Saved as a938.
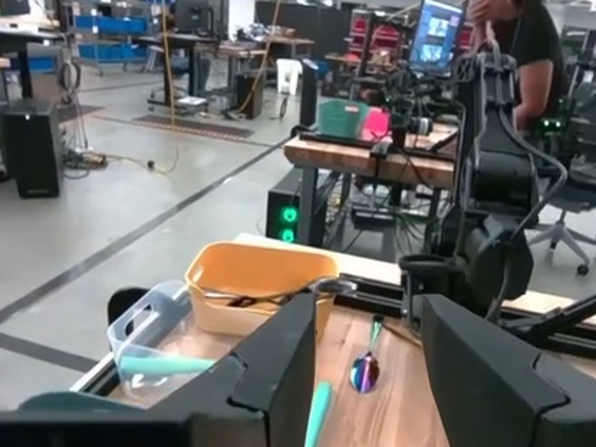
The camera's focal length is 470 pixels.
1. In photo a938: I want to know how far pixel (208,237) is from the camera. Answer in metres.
2.96 m
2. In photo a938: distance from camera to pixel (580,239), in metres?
2.96 m
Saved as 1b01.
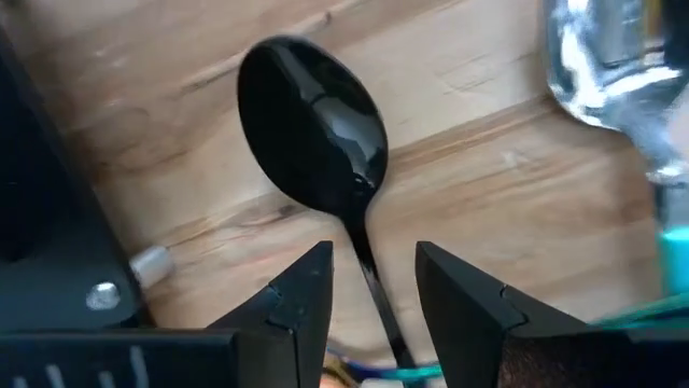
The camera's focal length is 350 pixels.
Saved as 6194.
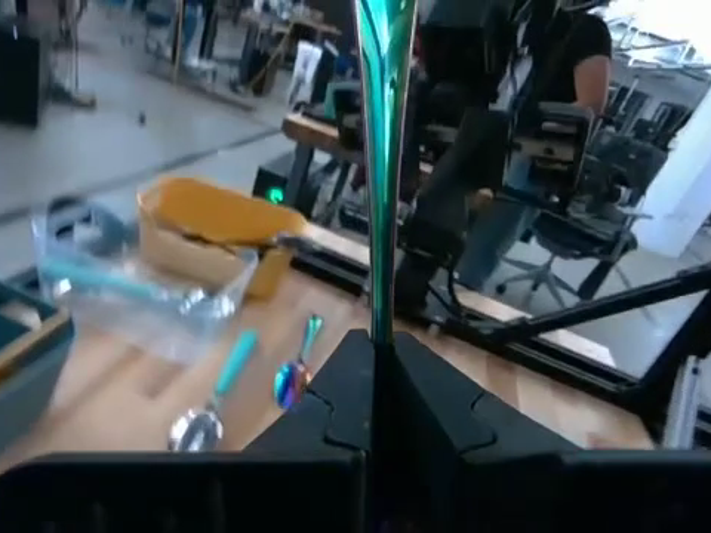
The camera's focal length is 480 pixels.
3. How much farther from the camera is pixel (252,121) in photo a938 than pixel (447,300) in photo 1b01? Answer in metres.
5.98 m
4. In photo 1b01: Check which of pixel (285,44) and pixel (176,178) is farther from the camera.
Pixel (176,178)
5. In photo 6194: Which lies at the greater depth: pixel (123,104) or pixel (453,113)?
Pixel (123,104)
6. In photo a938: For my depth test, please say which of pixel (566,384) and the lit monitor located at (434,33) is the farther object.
The lit monitor located at (434,33)
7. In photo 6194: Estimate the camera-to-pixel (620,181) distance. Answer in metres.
1.53 m
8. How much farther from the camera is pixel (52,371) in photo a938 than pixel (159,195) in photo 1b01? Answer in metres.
1.65 m
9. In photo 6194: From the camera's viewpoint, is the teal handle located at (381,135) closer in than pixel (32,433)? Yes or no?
Yes
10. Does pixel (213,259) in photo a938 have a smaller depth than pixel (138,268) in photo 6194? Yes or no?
No
